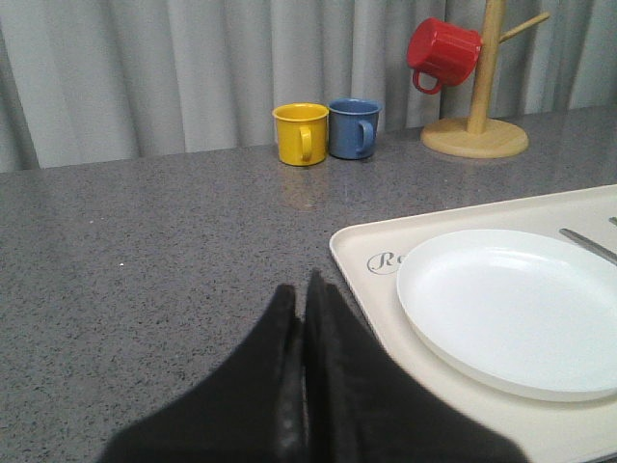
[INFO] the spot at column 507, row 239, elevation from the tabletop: 1.8cm.
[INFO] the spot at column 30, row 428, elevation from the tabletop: 0.0cm.
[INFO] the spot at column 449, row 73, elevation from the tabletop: 11.1cm.
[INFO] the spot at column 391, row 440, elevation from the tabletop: 19.6cm.
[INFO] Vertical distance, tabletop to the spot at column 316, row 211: 0.0cm.
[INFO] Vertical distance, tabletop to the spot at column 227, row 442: 19.8cm.
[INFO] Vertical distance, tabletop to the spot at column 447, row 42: 15.0cm.
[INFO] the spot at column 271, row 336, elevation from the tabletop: 18.4cm.
